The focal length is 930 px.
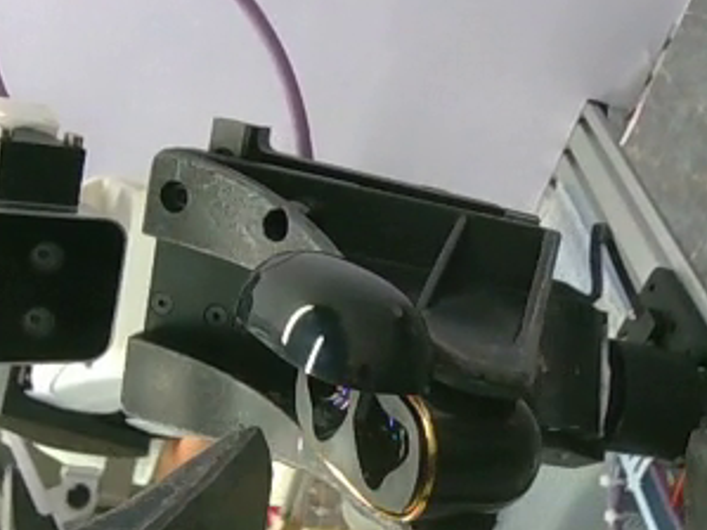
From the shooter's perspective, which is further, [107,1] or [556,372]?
[107,1]

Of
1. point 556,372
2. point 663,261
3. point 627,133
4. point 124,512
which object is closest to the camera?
point 124,512

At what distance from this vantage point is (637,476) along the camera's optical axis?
0.558 m

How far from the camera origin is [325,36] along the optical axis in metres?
0.699

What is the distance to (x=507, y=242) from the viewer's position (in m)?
0.220

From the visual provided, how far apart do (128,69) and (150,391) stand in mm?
506

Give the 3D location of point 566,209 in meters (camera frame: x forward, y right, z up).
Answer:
(0.740, 0.174, 0.045)

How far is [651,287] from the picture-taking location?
571 mm

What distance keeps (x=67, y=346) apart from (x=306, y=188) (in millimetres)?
85

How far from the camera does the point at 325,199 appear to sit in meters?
0.231

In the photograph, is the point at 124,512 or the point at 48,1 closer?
the point at 124,512

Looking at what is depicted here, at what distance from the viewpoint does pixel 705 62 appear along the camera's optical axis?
1.901 ft

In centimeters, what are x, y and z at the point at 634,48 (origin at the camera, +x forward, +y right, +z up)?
(71.4, 22.2, 17.1)

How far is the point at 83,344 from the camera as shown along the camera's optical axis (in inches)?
10.53

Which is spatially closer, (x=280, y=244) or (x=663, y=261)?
(x=280, y=244)

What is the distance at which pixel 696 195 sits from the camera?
55.8 centimetres

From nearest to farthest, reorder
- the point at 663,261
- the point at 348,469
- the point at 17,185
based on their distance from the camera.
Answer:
the point at 348,469 < the point at 17,185 < the point at 663,261

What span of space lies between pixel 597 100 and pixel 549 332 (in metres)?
0.356

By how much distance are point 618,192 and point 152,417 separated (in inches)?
19.27

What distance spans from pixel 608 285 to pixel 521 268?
0.442 m

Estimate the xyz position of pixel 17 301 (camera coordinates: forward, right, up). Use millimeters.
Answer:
(257, -87, -10)

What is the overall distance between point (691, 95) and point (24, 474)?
0.564m

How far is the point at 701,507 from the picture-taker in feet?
0.413
